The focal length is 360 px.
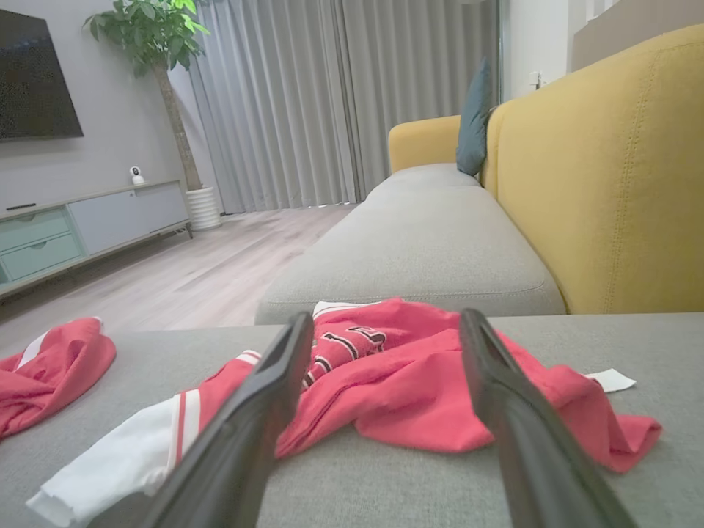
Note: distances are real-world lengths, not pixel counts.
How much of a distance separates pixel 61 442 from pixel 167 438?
15.8cm

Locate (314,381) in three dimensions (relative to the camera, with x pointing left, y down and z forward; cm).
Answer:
(3.0, 9.3, 28.0)

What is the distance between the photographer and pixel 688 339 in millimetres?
305

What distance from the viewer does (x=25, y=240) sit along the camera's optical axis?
77.88 inches

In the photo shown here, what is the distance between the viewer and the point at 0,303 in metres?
2.17

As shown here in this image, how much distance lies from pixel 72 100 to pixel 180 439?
3194 mm

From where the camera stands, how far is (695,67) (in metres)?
0.38

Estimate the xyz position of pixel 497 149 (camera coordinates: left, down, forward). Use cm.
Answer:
(-61.0, -47.8, 150.6)

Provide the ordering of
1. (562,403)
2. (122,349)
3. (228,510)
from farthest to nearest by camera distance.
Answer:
(122,349), (562,403), (228,510)

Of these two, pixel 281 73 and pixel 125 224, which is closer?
pixel 125 224

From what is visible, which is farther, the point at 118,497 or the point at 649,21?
the point at 649,21

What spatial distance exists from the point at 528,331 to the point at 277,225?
3.02 m

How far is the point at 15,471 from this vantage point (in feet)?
0.93

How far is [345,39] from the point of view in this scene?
11.398ft

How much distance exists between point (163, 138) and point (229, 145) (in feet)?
2.29

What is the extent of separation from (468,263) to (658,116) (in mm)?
328

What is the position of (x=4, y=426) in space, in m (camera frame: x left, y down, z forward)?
(0.322, 0.150, 0.333)

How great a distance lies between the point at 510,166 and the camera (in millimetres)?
1126

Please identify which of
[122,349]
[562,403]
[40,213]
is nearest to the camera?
[562,403]

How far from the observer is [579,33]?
1.37 m

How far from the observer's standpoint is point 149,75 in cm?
340.1

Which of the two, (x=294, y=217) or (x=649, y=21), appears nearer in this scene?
(x=649, y=21)

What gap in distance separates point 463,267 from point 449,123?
2306 millimetres
